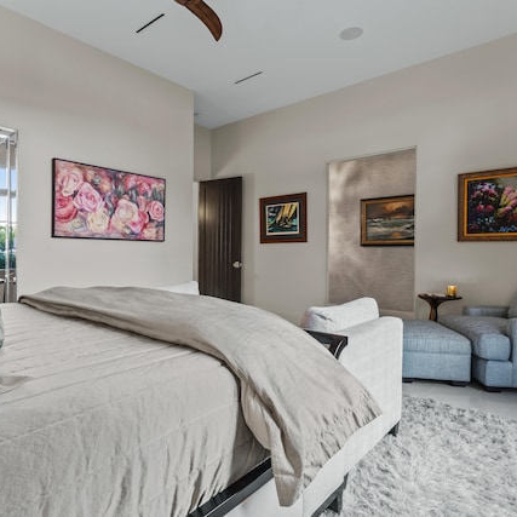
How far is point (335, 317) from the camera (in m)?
1.73
